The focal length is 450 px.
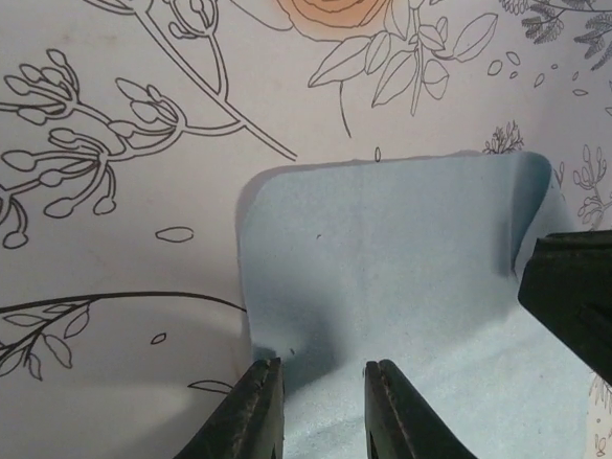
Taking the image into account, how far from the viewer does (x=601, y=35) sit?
0.486 ft

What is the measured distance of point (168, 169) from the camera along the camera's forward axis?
0.268ft

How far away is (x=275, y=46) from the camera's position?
0.290 feet

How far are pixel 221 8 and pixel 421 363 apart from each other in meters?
0.10

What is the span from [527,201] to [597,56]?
0.193 feet

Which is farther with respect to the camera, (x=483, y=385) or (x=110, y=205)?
(x=483, y=385)

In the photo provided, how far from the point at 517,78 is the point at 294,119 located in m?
0.07

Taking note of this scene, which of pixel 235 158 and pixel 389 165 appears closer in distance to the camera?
pixel 235 158

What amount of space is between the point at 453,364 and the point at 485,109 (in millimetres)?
73

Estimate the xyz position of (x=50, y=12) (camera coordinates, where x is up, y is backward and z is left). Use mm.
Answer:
(33, -69, 39)

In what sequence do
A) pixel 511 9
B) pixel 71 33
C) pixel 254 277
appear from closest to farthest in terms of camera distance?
pixel 71 33
pixel 254 277
pixel 511 9

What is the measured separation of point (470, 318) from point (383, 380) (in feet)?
0.20

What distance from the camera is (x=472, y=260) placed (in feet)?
0.42

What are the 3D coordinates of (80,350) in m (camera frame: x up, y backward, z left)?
(-0.021, -0.078, 0.039)

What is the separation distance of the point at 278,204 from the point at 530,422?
5.11 inches

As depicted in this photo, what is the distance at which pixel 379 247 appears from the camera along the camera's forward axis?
11.0 cm

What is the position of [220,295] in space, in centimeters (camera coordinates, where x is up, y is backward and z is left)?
(-1.3, -9.0, 1.7)

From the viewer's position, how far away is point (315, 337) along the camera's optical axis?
104 mm

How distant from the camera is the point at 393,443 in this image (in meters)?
0.06

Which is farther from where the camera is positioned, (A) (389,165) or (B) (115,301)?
(A) (389,165)

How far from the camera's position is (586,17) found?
0.467ft

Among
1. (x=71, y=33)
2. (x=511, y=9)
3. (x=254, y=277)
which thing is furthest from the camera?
(x=511, y=9)

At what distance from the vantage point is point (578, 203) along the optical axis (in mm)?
155
